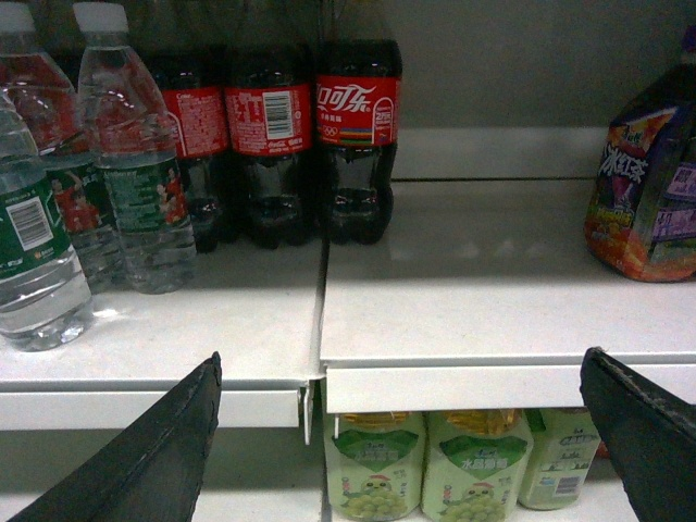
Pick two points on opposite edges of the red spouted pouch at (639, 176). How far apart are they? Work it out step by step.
Real span: about 13.6 cm
Edges: (639, 114), (639, 280)
Span in the image = 280 - 114 = 166 px
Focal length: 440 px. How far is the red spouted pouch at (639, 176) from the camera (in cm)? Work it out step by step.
Distance = focal length * real span / span in the image = 440 * 13.6 / 166 = 36.0 cm
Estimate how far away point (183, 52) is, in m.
0.36
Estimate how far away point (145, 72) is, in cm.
31.9
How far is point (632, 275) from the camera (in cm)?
37.5
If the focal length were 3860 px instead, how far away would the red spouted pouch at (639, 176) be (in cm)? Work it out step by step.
Distance = focal length * real span / span in the image = 3860 * 13.6 / 166 = 316.2 cm
